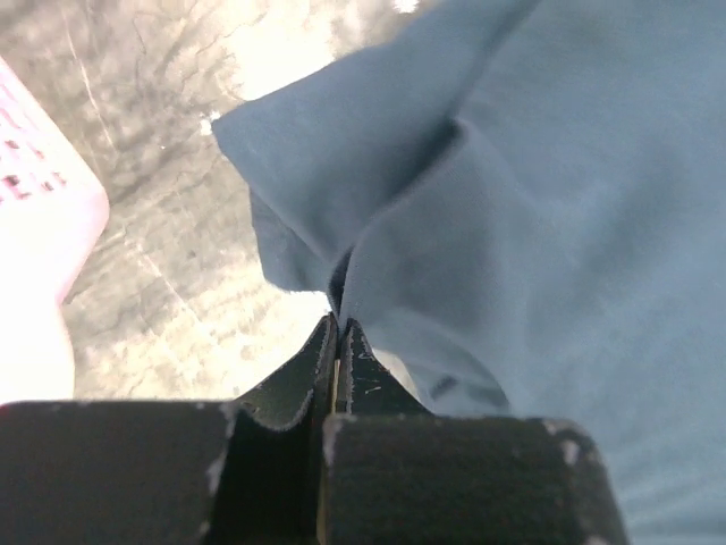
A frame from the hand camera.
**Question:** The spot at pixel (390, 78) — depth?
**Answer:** 0.160 meters, roughly.

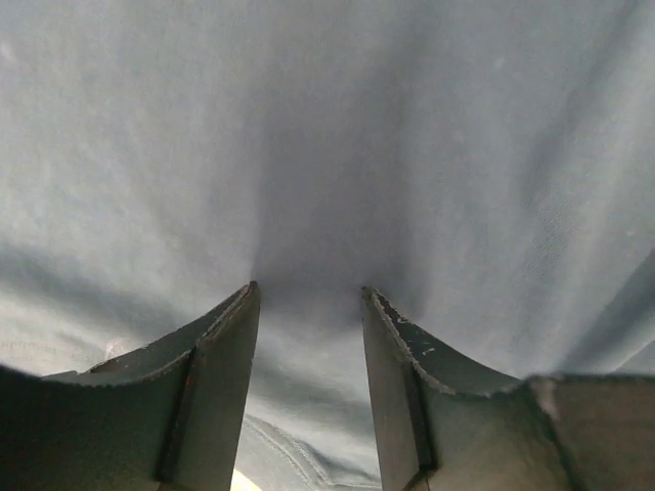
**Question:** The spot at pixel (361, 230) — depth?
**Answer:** 0.140 meters, roughly.

